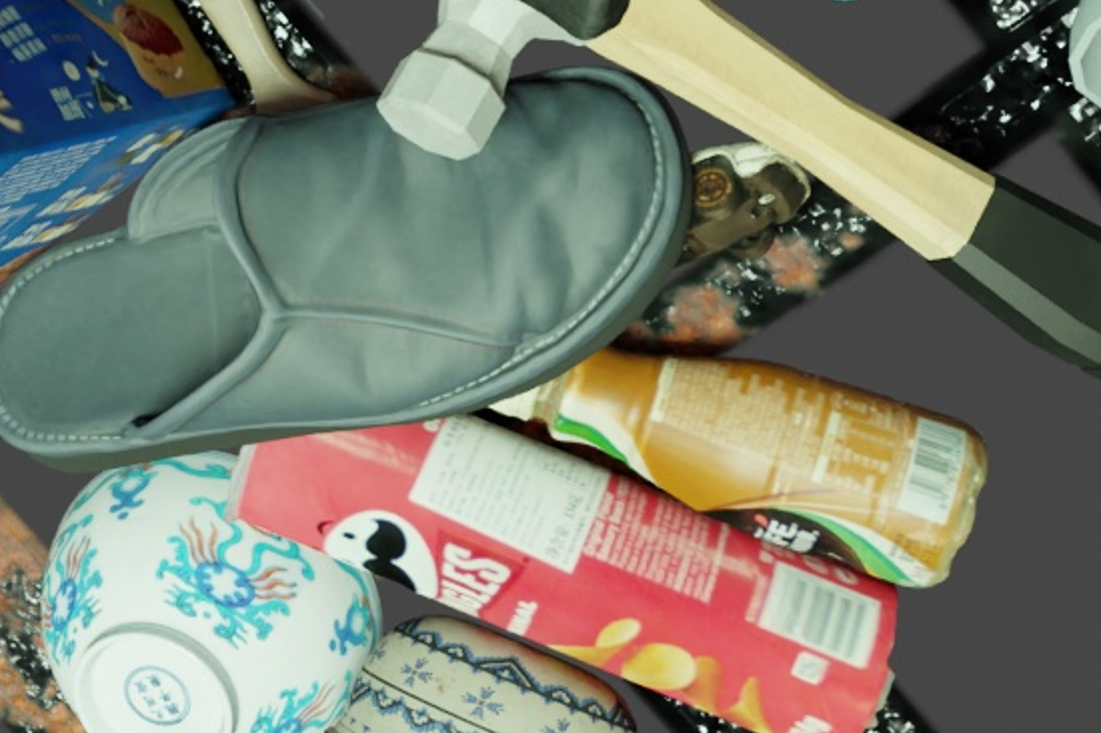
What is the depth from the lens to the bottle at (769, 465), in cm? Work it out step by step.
Opposite edges: (497, 402), (951, 565)
Real size parallel to the image plane: about 16.6 cm
Apparent size = sqrt((951 - 497)^2 + (565 - 402)^2) = 482 px
Focal length: about 1840 px
Distance from the camera = focal length * real size / apparent size = 1840 * 16.6 / 482 = 63.4 cm
